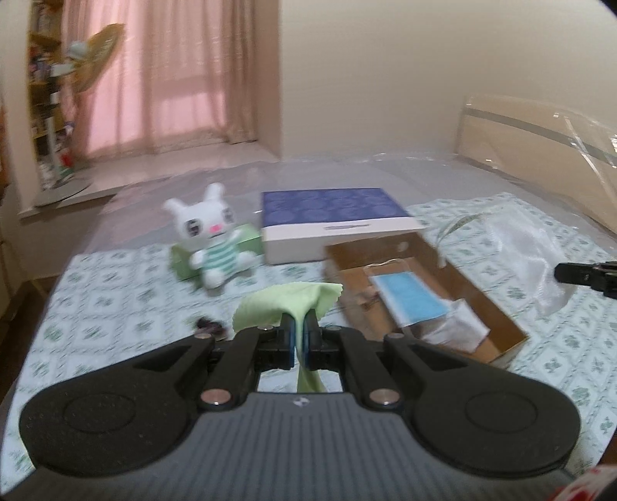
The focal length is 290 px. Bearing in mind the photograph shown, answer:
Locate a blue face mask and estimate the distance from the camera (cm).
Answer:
(410,296), 46.5 cm

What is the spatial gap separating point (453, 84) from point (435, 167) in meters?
0.715

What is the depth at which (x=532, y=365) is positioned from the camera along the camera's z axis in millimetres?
321

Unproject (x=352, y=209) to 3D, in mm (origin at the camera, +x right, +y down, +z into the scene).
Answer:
(124, -83, 687)

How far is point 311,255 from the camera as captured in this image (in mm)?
594

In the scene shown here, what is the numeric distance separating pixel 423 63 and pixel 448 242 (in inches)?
51.26

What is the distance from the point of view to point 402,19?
1.157 metres

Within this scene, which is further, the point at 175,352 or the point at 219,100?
the point at 219,100

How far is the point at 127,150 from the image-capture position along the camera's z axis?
5.572 feet

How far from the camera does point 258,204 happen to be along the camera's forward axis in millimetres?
848

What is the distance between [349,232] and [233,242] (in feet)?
0.770

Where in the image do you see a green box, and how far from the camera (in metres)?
[247, 239], 0.599 metres

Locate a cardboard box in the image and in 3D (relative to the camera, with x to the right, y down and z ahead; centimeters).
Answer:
(482, 303), at (30.1, 9.9, 40.2)

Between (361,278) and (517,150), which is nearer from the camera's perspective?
(361,278)

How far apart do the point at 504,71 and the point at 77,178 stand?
2.997 meters

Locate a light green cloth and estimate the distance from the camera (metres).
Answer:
(288, 302), 0.150 metres

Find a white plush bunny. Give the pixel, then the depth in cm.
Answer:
(209,239), 49.6 cm

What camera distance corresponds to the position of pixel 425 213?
31.89 inches

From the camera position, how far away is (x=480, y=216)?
78.3cm

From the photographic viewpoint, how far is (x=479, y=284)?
0.509 metres

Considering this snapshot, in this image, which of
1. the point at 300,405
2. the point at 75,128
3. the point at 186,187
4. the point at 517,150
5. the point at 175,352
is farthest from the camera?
the point at 75,128

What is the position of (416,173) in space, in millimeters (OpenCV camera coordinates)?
(507, -312, 1169)
